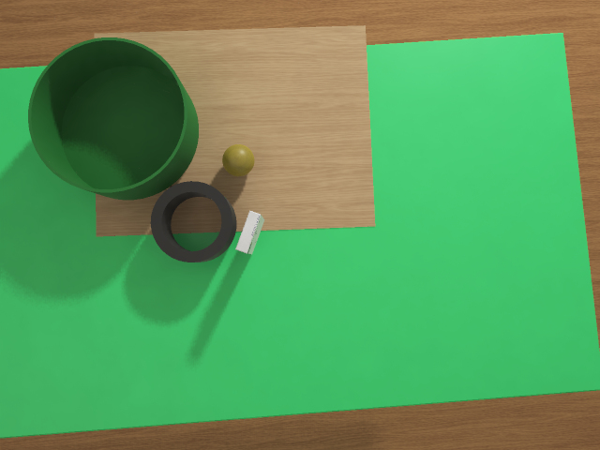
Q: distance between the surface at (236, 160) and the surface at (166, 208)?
4.3 inches.

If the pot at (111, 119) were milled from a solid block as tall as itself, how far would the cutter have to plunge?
3.1 inches.

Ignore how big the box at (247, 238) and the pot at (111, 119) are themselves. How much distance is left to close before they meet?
4.5 inches.

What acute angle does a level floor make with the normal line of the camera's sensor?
86°.

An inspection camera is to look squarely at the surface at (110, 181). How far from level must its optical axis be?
90°.

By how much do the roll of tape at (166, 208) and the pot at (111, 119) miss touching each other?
0.5 inches.

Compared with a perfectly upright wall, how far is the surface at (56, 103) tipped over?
1°.

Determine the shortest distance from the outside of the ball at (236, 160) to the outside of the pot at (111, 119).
1.7 inches.

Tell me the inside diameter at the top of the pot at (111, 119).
7.3 inches.

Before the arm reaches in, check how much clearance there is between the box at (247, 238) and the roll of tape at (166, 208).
0.6 inches.

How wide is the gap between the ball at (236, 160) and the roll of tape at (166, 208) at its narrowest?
1.1 inches.

